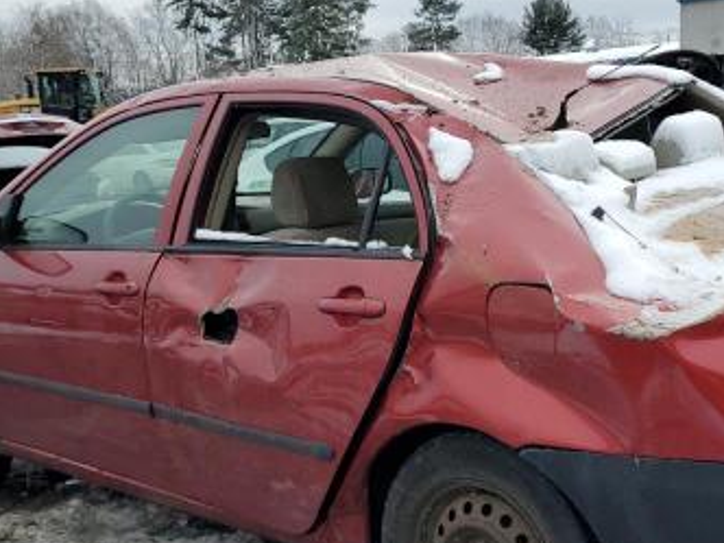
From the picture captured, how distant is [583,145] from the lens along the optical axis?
2.88 metres

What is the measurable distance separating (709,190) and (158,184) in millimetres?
1743

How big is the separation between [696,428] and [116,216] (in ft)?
7.36

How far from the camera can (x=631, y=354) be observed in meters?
2.28

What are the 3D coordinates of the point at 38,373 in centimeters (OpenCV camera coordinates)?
(-111, 36, 392)

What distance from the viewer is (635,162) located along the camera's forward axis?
122 inches

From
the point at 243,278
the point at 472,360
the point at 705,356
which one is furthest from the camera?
the point at 243,278

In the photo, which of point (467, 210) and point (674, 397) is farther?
point (467, 210)

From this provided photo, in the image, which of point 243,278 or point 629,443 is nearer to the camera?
point 629,443

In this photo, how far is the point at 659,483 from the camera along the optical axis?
2.25m

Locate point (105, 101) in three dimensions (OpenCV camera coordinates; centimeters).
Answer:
(-895, -593, 4072)

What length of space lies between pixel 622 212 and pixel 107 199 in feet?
6.34

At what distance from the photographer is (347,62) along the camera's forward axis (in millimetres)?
3577

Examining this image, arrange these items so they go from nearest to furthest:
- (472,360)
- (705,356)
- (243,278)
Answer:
(705,356)
(472,360)
(243,278)

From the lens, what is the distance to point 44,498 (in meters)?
4.55

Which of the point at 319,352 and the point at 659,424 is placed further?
the point at 319,352

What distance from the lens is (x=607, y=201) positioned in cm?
271

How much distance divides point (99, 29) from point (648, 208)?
3342 inches

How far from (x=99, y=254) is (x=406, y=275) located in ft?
4.41

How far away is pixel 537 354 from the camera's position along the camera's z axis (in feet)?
8.03

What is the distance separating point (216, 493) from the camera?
10.9 ft

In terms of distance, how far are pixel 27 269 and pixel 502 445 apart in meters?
2.09

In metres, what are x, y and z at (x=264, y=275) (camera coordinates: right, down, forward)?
(-0.27, 0.01, 3.10)
